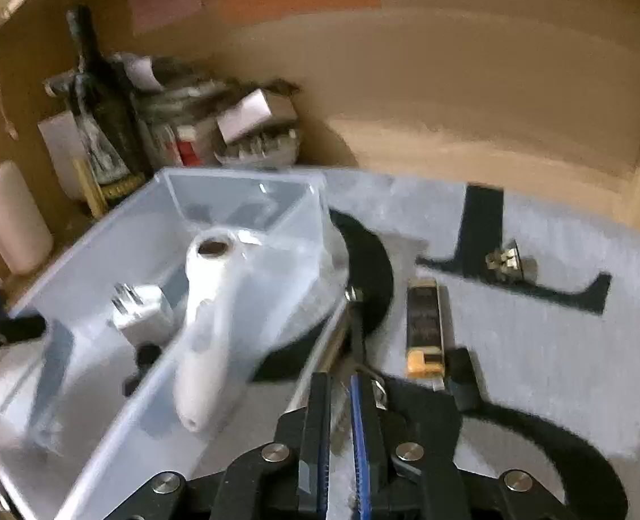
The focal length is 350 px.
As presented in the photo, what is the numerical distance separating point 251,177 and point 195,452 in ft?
0.631

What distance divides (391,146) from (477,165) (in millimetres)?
108

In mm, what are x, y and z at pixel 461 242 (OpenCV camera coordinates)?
(123, -17, 288)

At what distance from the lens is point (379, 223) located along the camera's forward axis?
320mm

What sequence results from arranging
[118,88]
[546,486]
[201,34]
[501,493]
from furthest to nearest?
1. [201,34]
2. [118,88]
3. [546,486]
4. [501,493]

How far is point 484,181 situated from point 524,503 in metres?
0.406

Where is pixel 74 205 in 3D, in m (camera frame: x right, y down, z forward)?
(-0.409, -0.104, 0.476)

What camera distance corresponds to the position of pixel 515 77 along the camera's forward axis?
30.1cm

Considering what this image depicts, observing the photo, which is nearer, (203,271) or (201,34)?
(203,271)

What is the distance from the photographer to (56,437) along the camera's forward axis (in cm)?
17.6

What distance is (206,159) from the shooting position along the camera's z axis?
41.1 centimetres

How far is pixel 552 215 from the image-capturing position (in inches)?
11.29

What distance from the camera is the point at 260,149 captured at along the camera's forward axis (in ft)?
1.259

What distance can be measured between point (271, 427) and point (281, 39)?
0.422m

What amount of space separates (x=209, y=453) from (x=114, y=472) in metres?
0.072

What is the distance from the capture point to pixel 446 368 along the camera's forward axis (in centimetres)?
19.2

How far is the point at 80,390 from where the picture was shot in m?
0.208

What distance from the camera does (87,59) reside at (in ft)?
0.920

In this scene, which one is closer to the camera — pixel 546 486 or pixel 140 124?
pixel 546 486

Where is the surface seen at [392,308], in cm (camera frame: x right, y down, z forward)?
(5.1, 3.4, 24.1)

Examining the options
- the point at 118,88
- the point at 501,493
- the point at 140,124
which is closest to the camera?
the point at 501,493

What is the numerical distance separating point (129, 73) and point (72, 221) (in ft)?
0.872

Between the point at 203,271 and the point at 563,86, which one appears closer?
the point at 203,271
